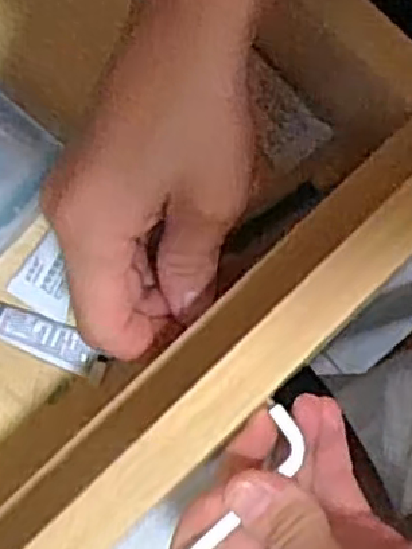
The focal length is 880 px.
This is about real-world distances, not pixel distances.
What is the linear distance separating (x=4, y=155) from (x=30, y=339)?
3.18 inches

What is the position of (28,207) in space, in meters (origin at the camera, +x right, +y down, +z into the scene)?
(-0.075, -0.029, 0.374)

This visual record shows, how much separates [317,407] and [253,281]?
0.056 meters

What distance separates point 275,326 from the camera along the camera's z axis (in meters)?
0.252

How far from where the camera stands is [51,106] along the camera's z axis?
38.9cm

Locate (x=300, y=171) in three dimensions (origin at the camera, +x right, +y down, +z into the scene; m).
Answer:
(0.042, -0.045, 0.380)

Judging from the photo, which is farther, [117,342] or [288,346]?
[117,342]

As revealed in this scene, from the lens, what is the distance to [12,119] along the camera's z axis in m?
0.385

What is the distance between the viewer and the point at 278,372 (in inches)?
9.88

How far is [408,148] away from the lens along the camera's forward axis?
0.994ft

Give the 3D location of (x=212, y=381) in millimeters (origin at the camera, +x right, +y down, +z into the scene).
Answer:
(2, 30, 249)

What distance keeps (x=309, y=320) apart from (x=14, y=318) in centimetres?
16.2

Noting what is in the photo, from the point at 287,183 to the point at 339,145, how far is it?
0.096ft

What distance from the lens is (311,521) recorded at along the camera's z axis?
11.72 inches

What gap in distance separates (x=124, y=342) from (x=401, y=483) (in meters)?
0.196

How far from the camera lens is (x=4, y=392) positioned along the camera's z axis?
37.6 cm

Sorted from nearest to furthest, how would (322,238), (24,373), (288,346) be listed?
1. (288,346)
2. (322,238)
3. (24,373)

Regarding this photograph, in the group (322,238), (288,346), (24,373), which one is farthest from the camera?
(24,373)

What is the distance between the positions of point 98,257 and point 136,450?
71 millimetres

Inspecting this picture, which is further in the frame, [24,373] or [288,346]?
[24,373]

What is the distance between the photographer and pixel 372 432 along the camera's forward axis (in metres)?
0.475

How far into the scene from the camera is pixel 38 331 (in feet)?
1.214
